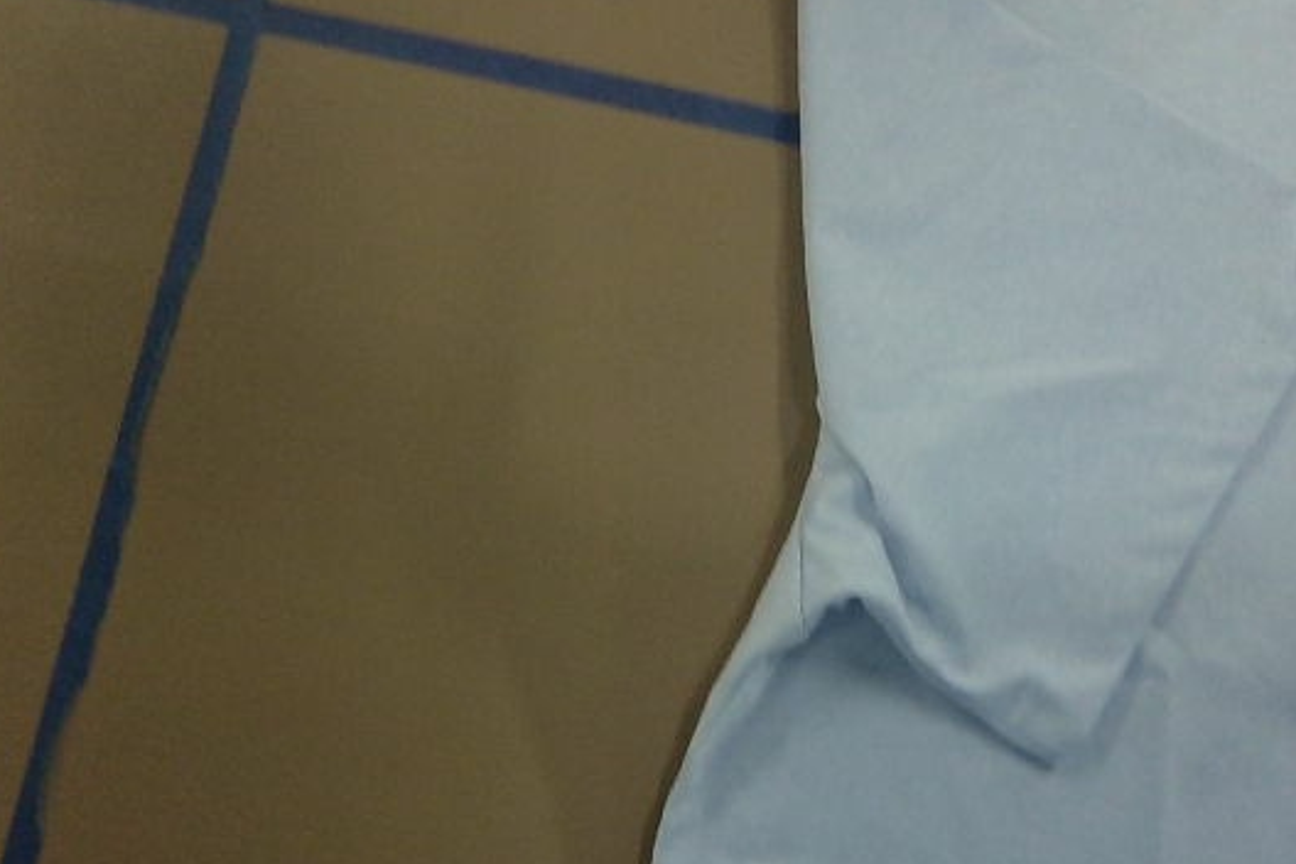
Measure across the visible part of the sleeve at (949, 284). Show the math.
Real size ≈ 16.5 cm
Edges: (803, 531), (1083, 61)
Size in pixels = √((1083 - 803)² + (531 - 61)²) = 547 px
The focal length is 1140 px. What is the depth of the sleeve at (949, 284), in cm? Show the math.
Depth = focal length × real size / size in pixels = 1140 × 16.5 / 547 = 34.4 cm
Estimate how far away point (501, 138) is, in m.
0.337
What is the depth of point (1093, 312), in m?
0.328
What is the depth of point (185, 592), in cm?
31.5
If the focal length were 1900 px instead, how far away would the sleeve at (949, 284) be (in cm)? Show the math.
Depth = focal length × real size / size in pixels = 1900 × 16.5 / 547 = 57.3 cm
